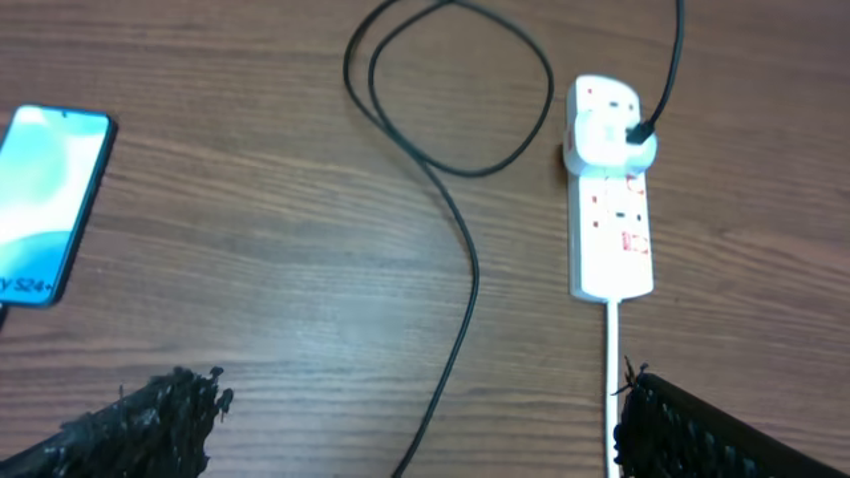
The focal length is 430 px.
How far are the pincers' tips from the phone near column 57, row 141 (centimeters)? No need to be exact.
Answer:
~40 cm
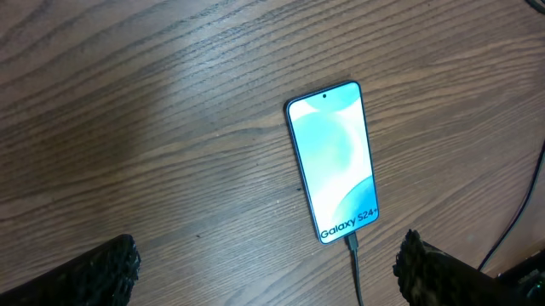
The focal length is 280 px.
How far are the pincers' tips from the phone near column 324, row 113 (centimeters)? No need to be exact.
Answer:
~18 cm
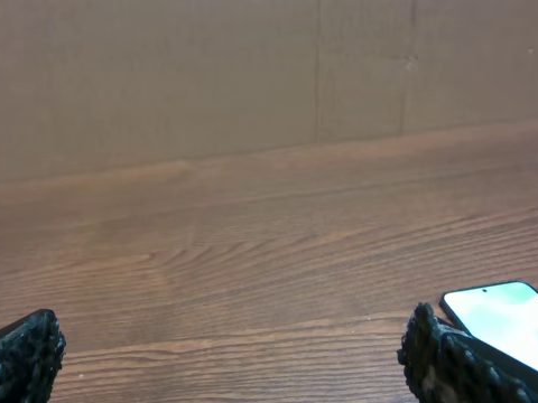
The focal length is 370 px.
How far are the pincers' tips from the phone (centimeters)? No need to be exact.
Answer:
~28 cm
